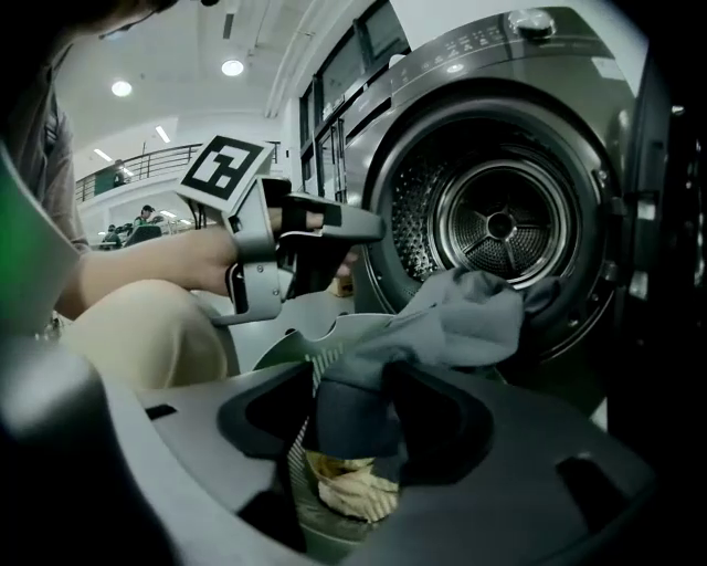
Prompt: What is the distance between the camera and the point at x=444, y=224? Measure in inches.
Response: about 25.8 in

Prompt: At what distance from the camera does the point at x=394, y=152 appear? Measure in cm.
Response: about 28.8 cm

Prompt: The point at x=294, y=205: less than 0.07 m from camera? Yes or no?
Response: no

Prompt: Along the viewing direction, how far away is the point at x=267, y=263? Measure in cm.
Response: about 12.2 cm

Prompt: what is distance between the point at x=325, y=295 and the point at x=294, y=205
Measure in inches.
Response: about 52.3 in

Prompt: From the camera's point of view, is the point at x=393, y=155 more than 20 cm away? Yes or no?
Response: yes

